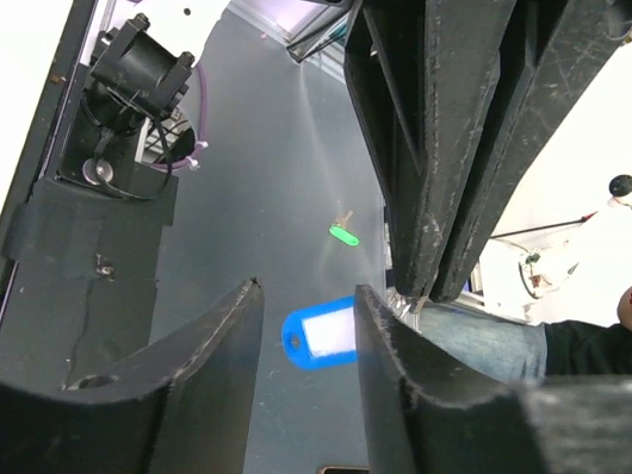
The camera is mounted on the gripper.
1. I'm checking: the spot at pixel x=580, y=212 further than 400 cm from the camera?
no
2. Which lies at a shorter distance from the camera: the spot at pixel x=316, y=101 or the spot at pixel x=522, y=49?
spot at pixel x=522, y=49
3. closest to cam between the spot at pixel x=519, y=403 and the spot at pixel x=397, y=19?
spot at pixel x=519, y=403
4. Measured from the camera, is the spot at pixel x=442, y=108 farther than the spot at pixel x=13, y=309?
no
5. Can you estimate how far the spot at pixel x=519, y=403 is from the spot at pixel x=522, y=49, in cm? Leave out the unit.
8.6
